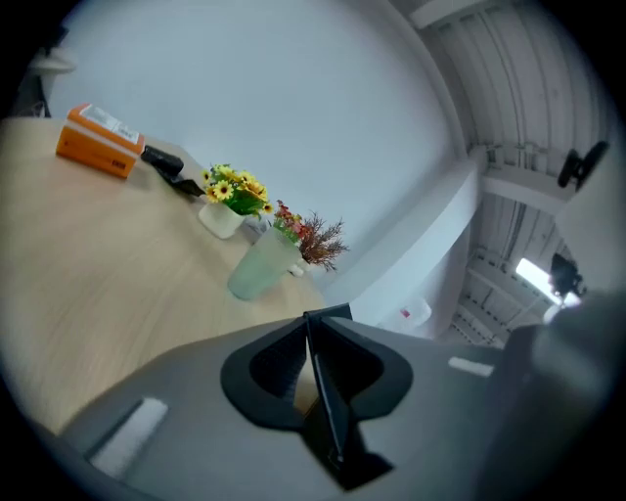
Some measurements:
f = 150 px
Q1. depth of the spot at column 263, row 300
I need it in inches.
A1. The camera is 12.4 inches from the spot at column 263, row 300.

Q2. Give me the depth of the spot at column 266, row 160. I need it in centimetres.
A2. Somewhere near 69.4 centimetres.

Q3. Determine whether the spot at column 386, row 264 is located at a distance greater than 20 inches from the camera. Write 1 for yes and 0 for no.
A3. 1

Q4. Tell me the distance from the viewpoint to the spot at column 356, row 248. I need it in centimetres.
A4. It's about 110.9 centimetres away.

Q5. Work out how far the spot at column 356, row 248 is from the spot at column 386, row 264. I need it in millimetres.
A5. Somewhere around 258 millimetres.

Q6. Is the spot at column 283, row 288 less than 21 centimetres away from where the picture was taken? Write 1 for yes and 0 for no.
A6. 0

